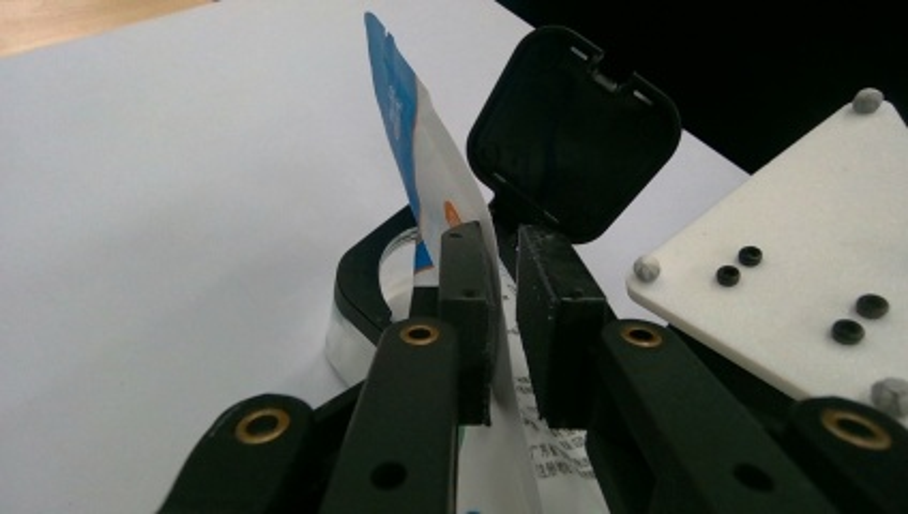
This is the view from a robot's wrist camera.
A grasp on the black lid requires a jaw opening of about 7 cm.
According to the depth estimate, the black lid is 19 cm from the camera.
